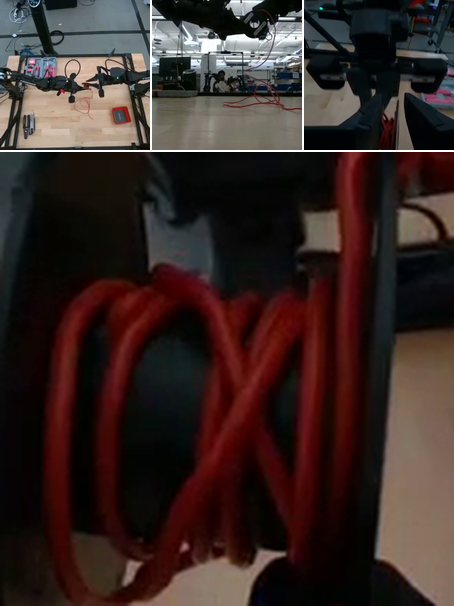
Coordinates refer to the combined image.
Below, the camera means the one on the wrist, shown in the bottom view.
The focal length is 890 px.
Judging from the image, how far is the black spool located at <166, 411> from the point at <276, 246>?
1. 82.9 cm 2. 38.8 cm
2
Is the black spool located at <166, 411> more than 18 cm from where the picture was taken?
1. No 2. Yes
1
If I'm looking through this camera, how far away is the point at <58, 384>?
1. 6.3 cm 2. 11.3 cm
2
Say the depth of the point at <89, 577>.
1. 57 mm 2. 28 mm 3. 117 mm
3
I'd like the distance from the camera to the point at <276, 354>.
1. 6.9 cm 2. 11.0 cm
2
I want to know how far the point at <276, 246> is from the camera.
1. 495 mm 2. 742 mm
1
